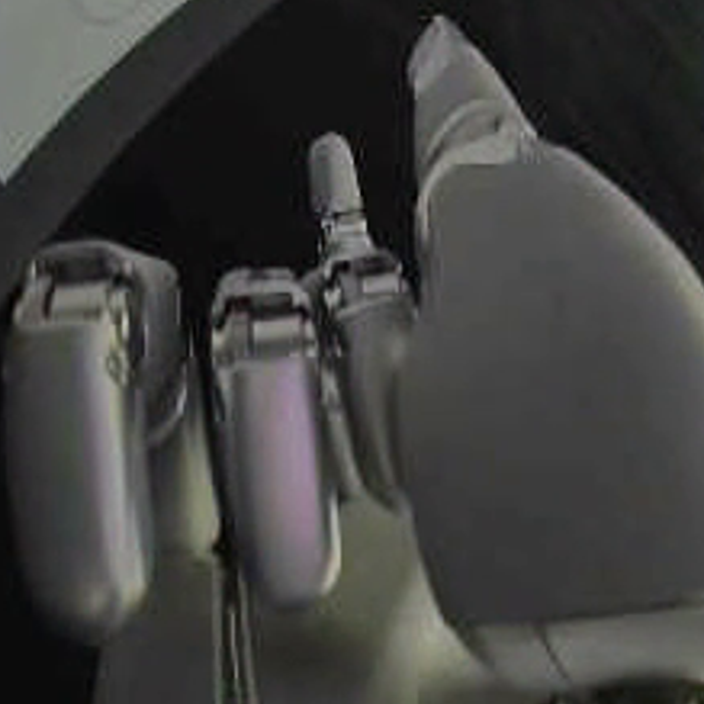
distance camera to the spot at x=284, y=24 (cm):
32.2
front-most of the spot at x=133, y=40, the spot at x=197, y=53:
spot at x=133, y=40
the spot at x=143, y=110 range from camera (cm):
26.5
